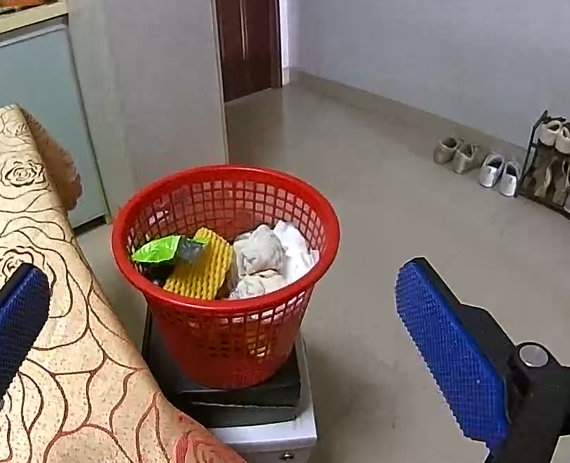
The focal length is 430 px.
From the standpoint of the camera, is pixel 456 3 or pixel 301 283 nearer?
pixel 301 283

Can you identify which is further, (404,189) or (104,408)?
(404,189)

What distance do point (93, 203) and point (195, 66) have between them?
609 mm

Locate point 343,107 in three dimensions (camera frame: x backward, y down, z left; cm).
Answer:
(-217.7, -63.5, -31.7)

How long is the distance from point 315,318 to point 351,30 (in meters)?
1.538

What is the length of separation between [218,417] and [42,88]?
101.2 centimetres

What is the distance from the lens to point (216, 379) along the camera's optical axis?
435 mm

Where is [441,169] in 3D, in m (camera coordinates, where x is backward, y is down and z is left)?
(-1.695, -0.233, -0.651)

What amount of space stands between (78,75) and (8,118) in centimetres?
58.9

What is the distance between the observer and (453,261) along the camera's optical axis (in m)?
1.283

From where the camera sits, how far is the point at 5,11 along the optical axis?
3.035 feet

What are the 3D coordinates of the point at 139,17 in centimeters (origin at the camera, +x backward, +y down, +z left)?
(-87.1, -49.3, 33.4)

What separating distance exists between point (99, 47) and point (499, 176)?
4.866 feet

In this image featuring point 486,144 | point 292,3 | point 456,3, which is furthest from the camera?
point 292,3

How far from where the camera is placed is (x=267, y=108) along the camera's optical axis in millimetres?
2193

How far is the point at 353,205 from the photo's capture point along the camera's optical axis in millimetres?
1523

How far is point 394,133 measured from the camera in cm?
194.5

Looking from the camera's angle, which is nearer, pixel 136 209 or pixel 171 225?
pixel 136 209

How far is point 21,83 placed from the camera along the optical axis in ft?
3.187

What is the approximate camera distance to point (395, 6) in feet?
5.777

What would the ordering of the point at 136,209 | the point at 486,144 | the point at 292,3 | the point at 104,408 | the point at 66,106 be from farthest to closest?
1. the point at 292,3
2. the point at 486,144
3. the point at 66,106
4. the point at 136,209
5. the point at 104,408

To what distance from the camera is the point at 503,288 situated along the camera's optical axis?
1.176m

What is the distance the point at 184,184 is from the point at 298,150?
1423 millimetres
